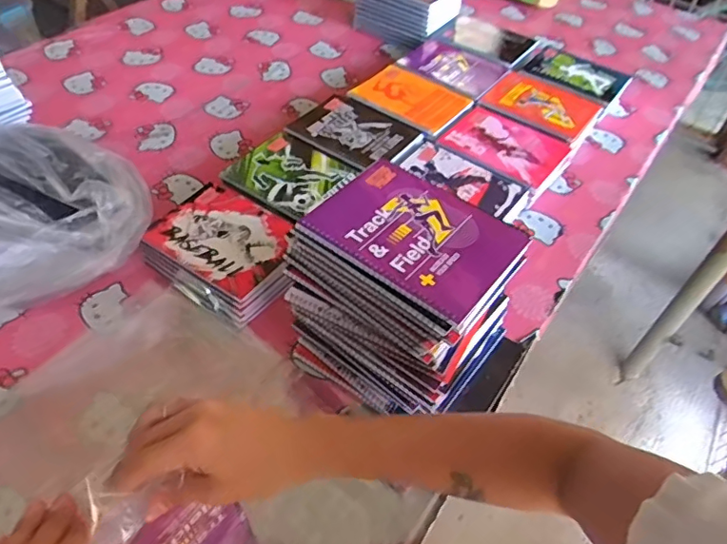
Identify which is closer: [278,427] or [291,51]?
[278,427]

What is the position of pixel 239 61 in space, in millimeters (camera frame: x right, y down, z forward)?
(-284, -482, 1237)

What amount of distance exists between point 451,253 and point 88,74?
97.7cm

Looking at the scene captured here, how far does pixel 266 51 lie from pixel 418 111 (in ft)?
1.439

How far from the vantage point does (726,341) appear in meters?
2.151

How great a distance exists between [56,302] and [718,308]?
2.592m

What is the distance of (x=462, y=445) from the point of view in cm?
41.6

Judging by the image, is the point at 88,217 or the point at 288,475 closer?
the point at 288,475

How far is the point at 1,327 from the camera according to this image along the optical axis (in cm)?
72.2

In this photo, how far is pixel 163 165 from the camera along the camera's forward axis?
0.963m

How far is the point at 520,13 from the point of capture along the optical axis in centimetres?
156.5

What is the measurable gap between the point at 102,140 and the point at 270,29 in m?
0.548

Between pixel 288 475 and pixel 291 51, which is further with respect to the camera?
pixel 291 51

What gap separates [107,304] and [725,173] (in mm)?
2446

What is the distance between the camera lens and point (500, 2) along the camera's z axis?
5.179 feet

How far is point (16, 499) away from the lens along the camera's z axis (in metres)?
0.573

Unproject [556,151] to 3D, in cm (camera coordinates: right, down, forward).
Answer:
(36.3, -22.7, 102.0)

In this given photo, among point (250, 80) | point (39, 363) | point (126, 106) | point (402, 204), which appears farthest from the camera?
point (250, 80)

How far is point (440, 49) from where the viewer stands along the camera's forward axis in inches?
48.14

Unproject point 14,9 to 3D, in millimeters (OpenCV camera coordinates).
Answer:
(-1336, -1008, 2075)

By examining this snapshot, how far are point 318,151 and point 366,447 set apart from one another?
645 mm

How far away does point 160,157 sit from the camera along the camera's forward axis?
981 mm

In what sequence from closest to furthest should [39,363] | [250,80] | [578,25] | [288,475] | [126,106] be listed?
[288,475] → [39,363] → [126,106] → [250,80] → [578,25]
